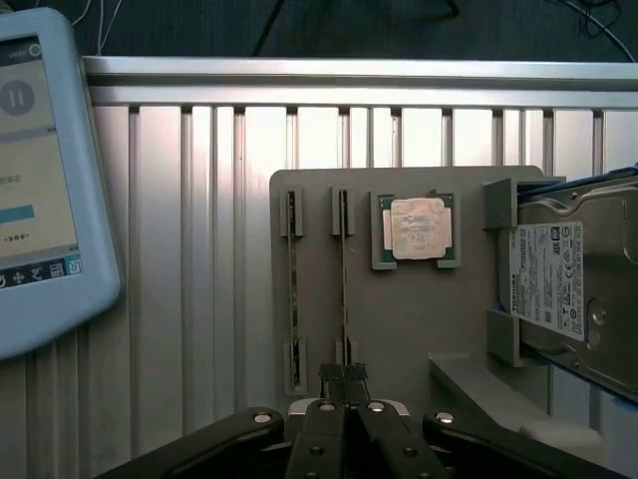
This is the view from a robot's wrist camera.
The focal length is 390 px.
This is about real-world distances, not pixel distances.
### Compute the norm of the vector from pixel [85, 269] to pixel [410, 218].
roughly 22.5cm

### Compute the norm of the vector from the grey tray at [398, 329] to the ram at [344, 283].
roughly 5.9cm

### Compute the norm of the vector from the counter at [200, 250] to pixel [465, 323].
roughly 20.7cm

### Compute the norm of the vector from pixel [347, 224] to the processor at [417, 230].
roughly 5.1cm

